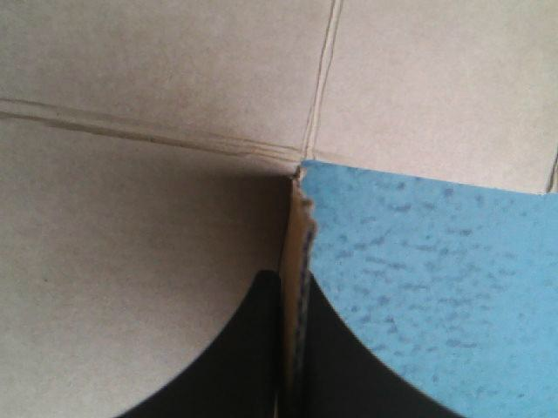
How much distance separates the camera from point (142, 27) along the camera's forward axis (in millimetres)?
131

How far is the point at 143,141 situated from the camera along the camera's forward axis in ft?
0.454

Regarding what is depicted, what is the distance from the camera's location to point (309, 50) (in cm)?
14.5

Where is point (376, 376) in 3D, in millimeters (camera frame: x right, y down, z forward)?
(16, 31, 71)

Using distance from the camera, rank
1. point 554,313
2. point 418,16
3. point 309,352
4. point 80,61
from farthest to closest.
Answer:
point 554,313 → point 418,16 → point 80,61 → point 309,352

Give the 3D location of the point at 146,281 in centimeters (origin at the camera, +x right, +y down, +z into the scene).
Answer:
(-4.5, 3.2, 14.8)

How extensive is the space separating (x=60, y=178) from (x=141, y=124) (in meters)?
0.030

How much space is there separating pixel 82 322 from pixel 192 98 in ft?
0.274

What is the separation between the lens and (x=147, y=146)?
0.456 feet

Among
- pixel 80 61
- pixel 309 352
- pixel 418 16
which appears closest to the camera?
pixel 309 352

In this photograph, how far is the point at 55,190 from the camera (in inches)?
5.31

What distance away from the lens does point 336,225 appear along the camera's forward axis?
15.7cm

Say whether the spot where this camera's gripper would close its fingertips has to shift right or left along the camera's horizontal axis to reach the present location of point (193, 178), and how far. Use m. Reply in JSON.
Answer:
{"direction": "left", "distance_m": 0.030}

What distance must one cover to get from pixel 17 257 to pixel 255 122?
0.087m

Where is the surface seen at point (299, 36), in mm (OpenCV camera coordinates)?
(7, -51, 143)

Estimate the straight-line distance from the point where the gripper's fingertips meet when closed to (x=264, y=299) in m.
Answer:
0.024

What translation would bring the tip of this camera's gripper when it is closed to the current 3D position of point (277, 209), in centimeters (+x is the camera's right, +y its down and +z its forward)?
(-0.2, -2.5, 3.1)

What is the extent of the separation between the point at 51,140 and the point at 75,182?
0.56 inches

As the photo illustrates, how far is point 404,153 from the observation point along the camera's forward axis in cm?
15.8

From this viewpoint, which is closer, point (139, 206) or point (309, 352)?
point (309, 352)

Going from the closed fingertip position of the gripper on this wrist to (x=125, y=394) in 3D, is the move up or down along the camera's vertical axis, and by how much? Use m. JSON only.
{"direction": "down", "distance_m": 0.041}

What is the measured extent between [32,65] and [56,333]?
0.282 feet

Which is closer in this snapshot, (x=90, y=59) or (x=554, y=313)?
(x=90, y=59)

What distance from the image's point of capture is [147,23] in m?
0.131

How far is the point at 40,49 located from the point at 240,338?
102 mm

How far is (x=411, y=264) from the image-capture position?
0.553 feet
